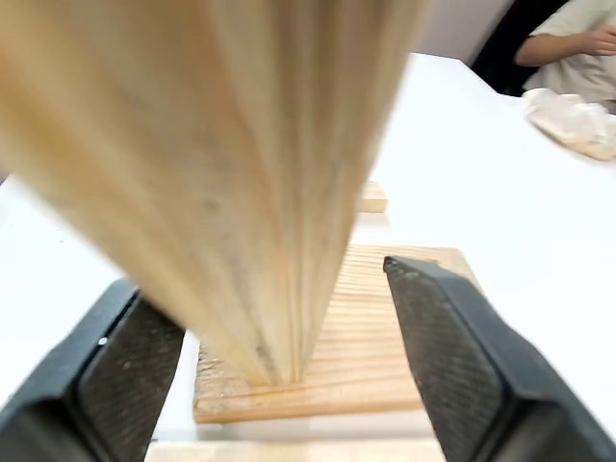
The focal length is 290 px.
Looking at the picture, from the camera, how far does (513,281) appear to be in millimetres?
298

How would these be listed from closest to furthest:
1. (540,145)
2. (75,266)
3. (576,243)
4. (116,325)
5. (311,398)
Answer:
(116,325)
(311,398)
(75,266)
(576,243)
(540,145)

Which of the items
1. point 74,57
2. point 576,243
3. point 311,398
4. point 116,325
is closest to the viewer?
point 74,57

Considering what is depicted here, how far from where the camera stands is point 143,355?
0.069 metres

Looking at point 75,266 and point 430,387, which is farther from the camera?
point 75,266

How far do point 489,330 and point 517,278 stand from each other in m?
0.309

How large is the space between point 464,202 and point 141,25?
0.410 m

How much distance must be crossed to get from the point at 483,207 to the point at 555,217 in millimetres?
102

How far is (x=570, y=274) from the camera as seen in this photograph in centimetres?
31.7

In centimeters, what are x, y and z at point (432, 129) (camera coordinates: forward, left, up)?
(50.1, -23.0, 20.3)

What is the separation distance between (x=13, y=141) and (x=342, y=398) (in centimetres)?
19.9

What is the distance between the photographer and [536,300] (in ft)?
0.937

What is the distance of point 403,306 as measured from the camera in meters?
0.088

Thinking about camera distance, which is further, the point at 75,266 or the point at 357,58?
the point at 75,266

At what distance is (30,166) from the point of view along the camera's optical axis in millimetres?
46

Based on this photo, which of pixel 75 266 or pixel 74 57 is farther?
pixel 75 266

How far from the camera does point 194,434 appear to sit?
6.99 inches

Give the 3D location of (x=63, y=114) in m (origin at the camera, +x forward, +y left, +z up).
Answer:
(0.043, 0.034, 0.020)

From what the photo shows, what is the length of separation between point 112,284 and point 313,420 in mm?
168

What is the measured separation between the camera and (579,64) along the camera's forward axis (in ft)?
3.091

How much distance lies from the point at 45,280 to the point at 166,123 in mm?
255

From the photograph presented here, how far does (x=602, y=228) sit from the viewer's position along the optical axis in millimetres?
383

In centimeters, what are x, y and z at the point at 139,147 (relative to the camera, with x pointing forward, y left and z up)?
(4.4, 2.4, 1.5)
